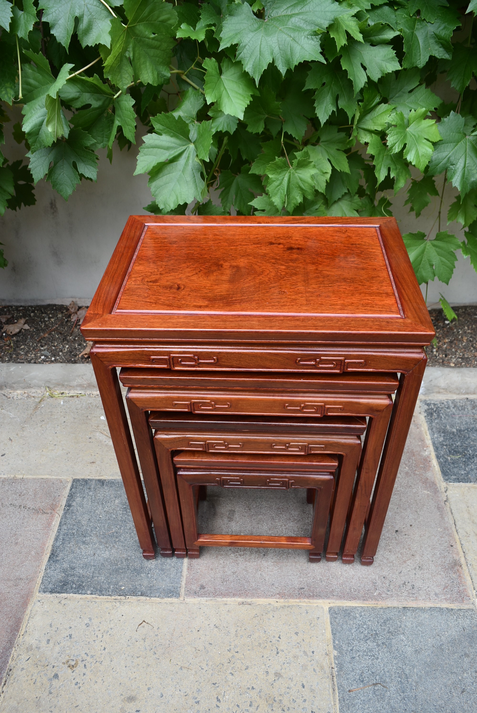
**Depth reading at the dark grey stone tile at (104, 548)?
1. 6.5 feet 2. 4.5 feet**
2

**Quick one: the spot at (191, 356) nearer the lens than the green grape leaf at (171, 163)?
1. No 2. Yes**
2

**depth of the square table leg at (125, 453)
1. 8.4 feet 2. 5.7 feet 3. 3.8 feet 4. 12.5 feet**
3

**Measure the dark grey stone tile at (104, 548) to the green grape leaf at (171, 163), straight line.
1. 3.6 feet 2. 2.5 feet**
2

